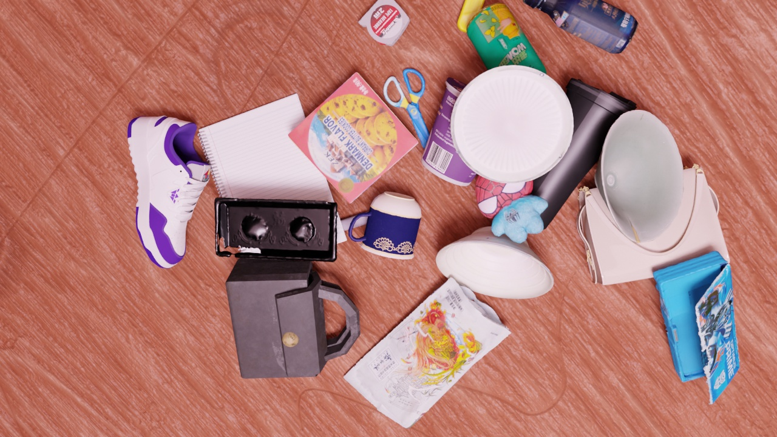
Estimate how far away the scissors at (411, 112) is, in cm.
86.1
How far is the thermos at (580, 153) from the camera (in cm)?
81.2
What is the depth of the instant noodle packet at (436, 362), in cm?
92.1
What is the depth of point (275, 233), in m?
0.827
